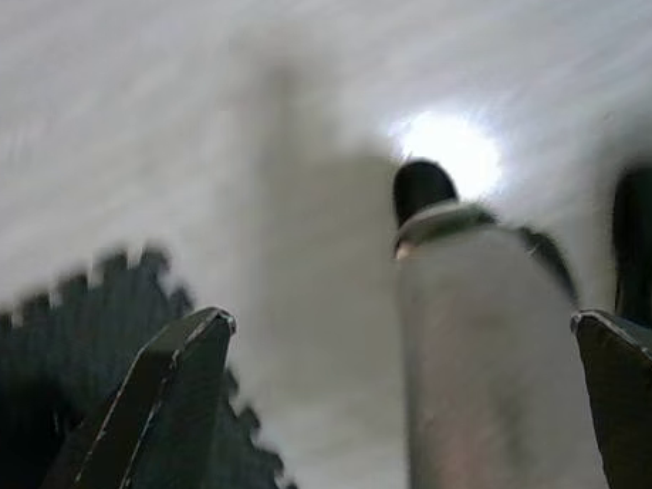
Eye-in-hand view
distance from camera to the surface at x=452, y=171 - 613 mm.
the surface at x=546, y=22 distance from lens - 574 mm.
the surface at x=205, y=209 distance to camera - 645 mm.
